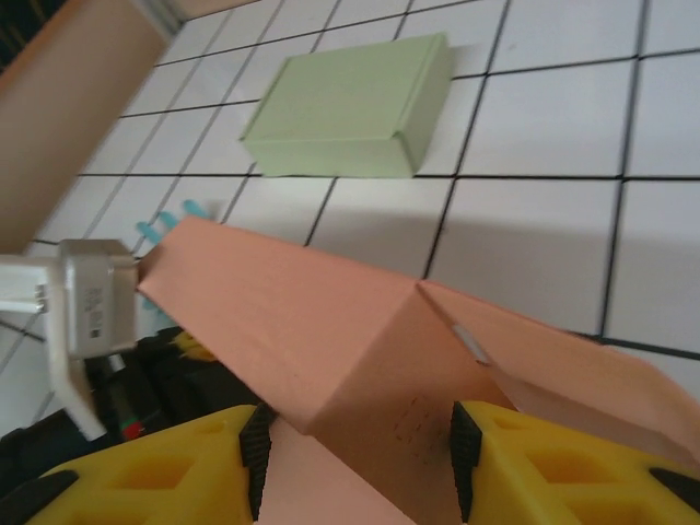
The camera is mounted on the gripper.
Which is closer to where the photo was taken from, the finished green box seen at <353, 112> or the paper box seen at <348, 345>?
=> the paper box
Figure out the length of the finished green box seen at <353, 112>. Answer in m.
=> 0.16m
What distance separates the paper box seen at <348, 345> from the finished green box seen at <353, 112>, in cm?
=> 26cm
